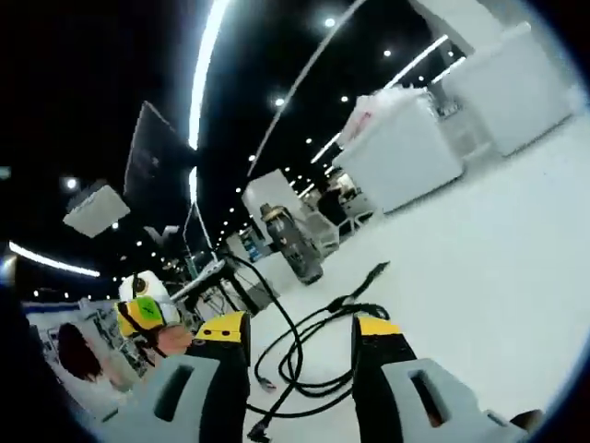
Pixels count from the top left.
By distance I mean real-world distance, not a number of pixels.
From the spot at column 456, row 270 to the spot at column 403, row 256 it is 0.139 meters.
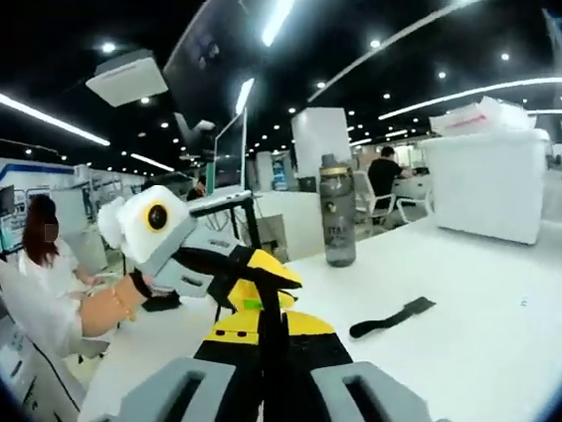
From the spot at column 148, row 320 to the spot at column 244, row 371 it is 0.367 meters.
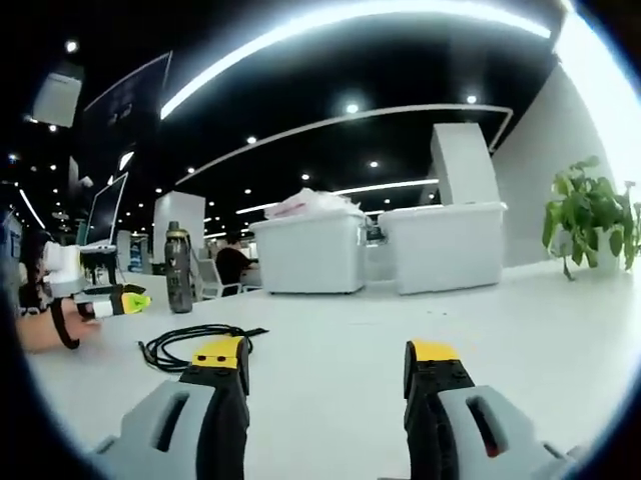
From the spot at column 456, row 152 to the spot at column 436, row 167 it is 0.608 meters.
